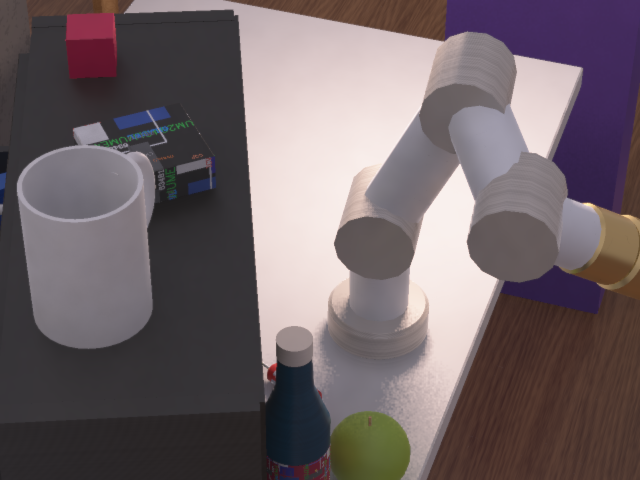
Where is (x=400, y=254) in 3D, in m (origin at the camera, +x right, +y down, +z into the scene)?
(0.075, 0.014, 1.633)

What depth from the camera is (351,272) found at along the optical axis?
1.695 metres

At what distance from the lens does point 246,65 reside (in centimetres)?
211.1

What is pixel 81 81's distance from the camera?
135.2 centimetres

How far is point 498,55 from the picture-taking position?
5.071 feet

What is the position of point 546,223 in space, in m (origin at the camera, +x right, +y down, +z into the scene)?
(0.185, -0.013, 1.431)

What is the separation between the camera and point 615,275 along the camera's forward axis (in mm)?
1522

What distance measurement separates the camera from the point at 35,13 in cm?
345.3

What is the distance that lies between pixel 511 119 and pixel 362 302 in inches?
11.02

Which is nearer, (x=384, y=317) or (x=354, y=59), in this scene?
(x=384, y=317)

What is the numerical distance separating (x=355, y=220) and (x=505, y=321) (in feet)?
3.897

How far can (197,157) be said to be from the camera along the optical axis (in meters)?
1.229

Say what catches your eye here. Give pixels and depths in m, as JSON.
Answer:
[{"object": "bottle", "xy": [296, 413], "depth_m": 1.429}]

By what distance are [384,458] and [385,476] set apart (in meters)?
0.017

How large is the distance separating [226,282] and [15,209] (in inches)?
6.68

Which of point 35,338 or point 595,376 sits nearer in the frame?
point 35,338

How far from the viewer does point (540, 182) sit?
1.463m
